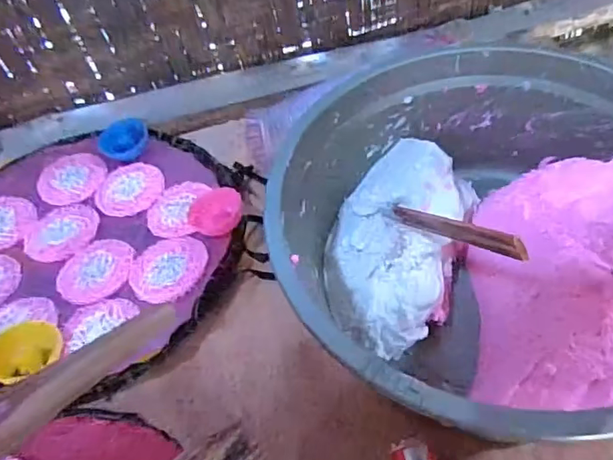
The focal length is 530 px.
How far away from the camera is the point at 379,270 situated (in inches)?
20.19

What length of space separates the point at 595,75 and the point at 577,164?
0.099 meters

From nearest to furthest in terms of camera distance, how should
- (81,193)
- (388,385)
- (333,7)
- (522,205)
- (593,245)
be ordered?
(388,385) < (593,245) < (522,205) < (81,193) < (333,7)

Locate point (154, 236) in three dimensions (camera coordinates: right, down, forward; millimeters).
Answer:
(-169, 6, 631)

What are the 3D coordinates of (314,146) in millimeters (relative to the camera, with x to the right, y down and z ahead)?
(10, -84, 531)

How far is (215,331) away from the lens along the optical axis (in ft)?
1.941

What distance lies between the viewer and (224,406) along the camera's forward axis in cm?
53.9

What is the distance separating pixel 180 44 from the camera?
2.968ft

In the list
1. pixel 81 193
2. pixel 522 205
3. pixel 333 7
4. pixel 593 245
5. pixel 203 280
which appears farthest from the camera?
pixel 333 7

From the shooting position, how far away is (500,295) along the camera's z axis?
0.498m

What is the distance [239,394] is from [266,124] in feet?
1.305

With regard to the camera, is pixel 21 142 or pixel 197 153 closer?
pixel 197 153

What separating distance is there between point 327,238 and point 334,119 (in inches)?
5.02

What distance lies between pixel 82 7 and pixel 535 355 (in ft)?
2.672

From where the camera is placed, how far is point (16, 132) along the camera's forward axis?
0.933 metres

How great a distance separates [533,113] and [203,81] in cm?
58.5

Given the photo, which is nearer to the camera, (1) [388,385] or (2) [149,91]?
(1) [388,385]

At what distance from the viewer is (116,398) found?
22.13 inches

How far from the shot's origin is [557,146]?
59.0 centimetres

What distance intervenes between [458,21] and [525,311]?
655 millimetres

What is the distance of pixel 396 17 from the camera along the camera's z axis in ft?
2.932

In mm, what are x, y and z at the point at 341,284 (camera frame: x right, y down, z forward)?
(37, 54, 529)

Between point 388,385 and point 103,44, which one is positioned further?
point 103,44
